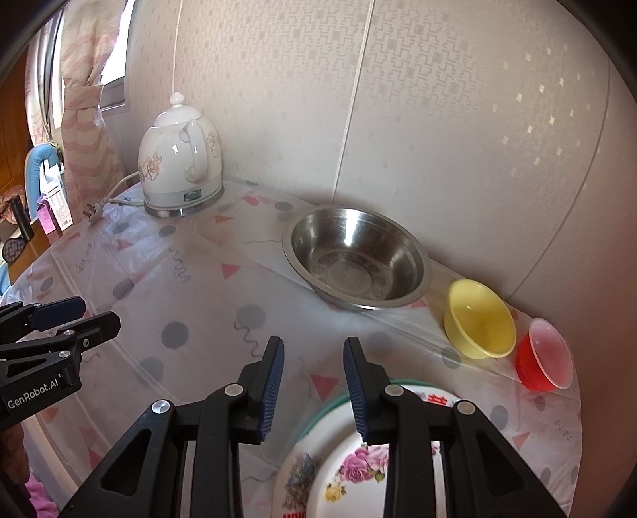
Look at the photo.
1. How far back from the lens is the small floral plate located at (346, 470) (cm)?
Maybe 14 cm.
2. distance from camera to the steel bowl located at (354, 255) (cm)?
Approximately 33 cm.
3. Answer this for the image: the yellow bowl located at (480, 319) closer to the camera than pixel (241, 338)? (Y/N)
N.
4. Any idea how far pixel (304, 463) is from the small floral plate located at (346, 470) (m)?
roughly 0.04 m
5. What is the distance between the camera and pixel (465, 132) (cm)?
The camera is 24 cm from pixel (465, 132).
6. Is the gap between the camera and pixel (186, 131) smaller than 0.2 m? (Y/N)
N.
